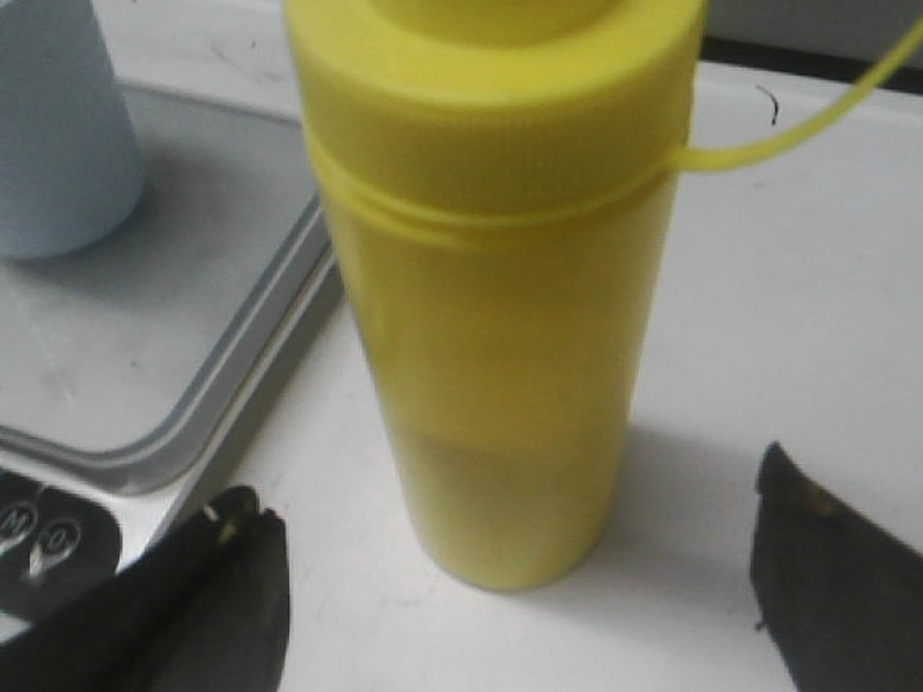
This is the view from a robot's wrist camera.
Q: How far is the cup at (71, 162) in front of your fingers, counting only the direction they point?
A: 5 inches
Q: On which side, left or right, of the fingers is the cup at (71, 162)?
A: left
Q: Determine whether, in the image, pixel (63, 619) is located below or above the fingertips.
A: below
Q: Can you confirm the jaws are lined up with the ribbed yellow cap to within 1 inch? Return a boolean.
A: false
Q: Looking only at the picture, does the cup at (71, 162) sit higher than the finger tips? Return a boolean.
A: true
